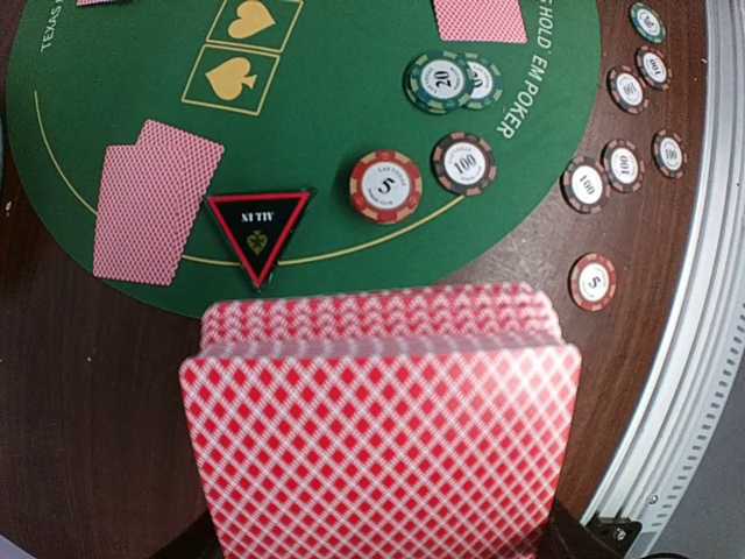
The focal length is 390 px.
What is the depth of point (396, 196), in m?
0.211
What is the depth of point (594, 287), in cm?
24.4
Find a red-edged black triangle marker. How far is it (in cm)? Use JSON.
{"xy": [257, 221], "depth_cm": 21.2}
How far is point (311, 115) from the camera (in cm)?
21.7
